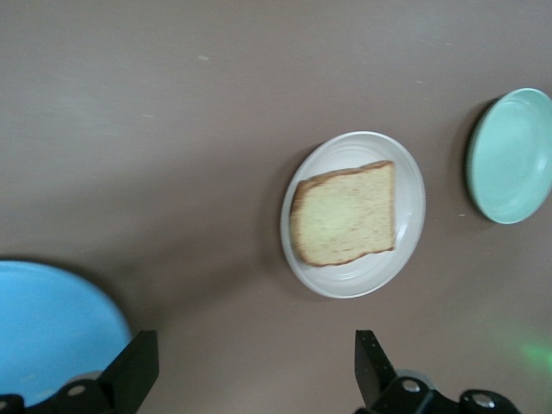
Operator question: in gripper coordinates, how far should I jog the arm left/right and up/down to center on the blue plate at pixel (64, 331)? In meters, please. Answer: 0.186 m to the left / 0.059 m down
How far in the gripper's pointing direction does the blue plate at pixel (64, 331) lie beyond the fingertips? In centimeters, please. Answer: 13.2 cm
